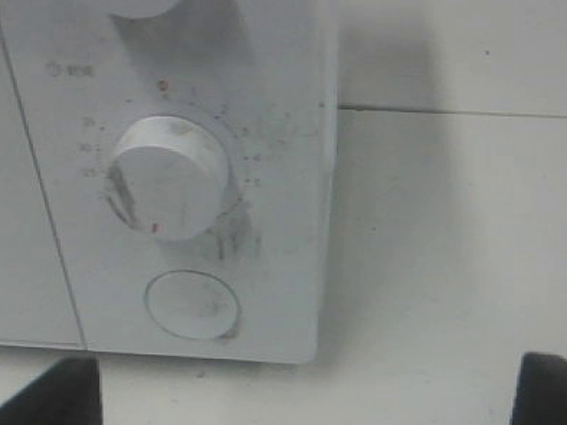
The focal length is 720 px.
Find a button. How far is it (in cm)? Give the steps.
Location: (189, 304)
Endpoints: (147, 305), (238, 305)
Apparent size = 238 - 147 = 91 px
Real size: about 3.5 cm
Distance from the camera = focal length * real size / apparent size = 720 * 3.5 / 91 = 27.7 cm
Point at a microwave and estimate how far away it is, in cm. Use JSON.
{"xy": [91, 85], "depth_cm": 21.9}
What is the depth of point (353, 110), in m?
0.500
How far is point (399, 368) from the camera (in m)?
0.312
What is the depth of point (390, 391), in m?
0.301
